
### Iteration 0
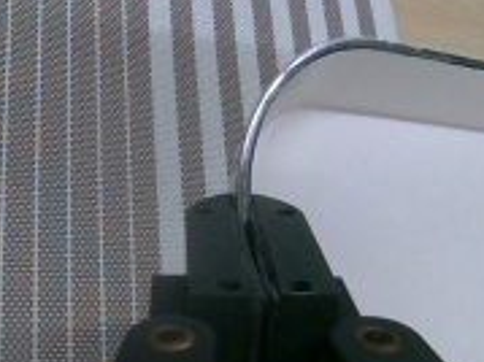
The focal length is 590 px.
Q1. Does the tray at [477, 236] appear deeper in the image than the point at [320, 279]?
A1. Yes

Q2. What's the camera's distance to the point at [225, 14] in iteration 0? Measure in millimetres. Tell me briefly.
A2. I'd estimate 298 mm.


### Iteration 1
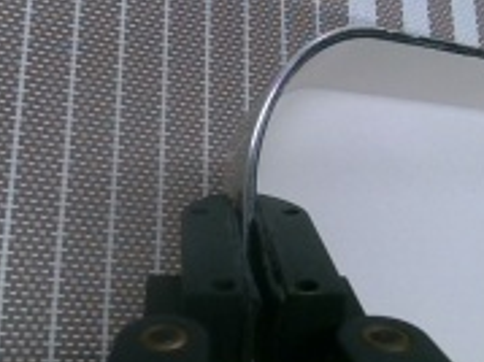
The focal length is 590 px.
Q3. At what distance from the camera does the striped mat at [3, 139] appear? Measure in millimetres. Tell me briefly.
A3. It's about 141 mm away.


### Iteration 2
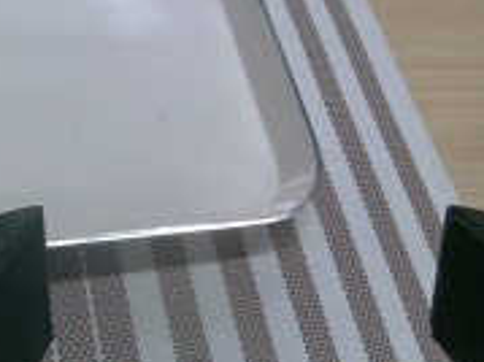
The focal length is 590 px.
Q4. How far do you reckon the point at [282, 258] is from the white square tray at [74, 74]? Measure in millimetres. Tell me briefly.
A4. I'd say 102 mm.

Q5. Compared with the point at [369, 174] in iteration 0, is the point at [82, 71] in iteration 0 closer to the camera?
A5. No


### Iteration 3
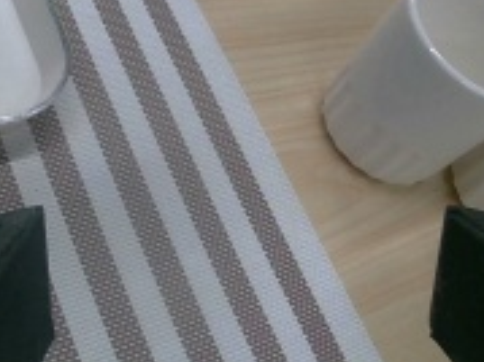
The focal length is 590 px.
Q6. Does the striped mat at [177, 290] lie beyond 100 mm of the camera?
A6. Yes


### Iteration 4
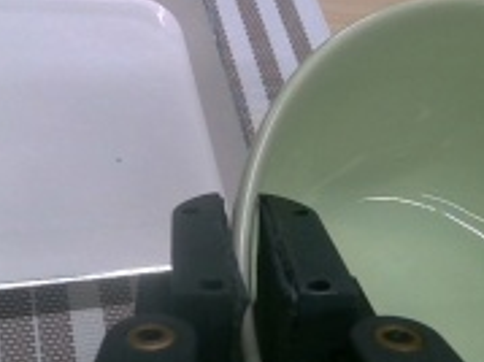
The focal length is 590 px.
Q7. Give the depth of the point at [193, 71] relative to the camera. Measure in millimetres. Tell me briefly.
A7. The depth is 265 mm.

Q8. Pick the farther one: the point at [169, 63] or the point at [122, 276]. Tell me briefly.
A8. The point at [169, 63], by depth.

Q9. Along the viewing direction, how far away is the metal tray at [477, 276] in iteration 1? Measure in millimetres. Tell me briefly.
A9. Its depth is about 190 mm.


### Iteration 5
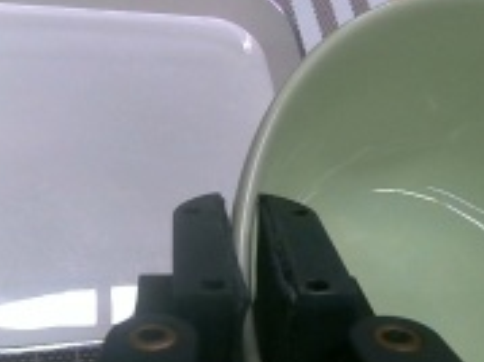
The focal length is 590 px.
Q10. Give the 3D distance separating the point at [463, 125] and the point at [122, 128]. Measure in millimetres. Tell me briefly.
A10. Just about 119 mm.

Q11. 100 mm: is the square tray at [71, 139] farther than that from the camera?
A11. Yes

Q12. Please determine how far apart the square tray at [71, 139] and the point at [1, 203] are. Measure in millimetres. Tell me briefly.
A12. ~36 mm

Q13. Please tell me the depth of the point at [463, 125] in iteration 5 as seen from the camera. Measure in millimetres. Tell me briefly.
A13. 179 mm.

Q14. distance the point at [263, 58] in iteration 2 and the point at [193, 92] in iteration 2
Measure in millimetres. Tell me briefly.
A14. I'd say 33 mm.

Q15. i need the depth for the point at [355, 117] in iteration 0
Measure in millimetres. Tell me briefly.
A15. Roughly 184 mm from the viewpoint.

